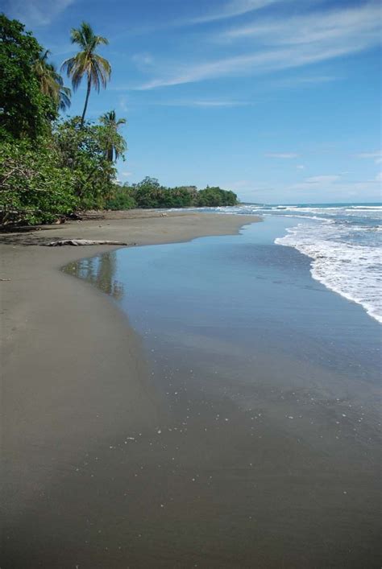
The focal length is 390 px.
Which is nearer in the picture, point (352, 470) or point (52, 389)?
point (352, 470)

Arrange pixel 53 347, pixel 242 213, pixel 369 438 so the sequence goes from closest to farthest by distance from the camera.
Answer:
pixel 369 438 → pixel 53 347 → pixel 242 213

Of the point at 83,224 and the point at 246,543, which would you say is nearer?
the point at 246,543

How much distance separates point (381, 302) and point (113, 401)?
495 cm

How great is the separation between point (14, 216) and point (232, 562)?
17419 millimetres

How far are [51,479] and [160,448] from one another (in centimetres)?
67

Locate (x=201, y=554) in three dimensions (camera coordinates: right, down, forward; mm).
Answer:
(50, 1239, 1799)

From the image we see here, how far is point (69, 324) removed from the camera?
16.4ft

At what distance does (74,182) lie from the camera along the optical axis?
15828 millimetres

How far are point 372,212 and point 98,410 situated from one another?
60757mm

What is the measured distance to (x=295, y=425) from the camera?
2.85m

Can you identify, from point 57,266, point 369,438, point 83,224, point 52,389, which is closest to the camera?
point 369,438

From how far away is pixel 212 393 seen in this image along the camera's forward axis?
10.8ft

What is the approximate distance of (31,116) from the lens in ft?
52.7

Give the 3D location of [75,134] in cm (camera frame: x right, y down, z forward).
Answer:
(-778, -1013, 2644)

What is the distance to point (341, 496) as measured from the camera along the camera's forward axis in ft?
7.13

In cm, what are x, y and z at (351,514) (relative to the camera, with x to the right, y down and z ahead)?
(84, 120, 205)

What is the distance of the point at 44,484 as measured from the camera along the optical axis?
219 centimetres

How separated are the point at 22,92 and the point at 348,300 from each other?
577 inches

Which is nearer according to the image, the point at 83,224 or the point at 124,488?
the point at 124,488

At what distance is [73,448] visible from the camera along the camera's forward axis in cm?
251

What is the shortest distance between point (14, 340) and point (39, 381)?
112 cm

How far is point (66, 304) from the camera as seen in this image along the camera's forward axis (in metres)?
5.97
